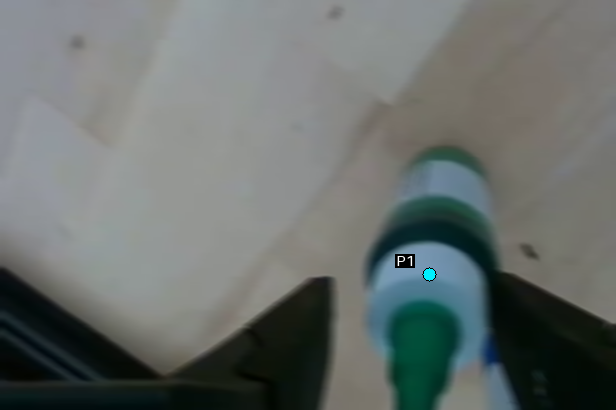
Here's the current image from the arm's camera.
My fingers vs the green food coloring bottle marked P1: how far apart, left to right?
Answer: Right by 0.3 cm.
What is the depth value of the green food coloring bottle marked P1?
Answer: 9.2 cm.
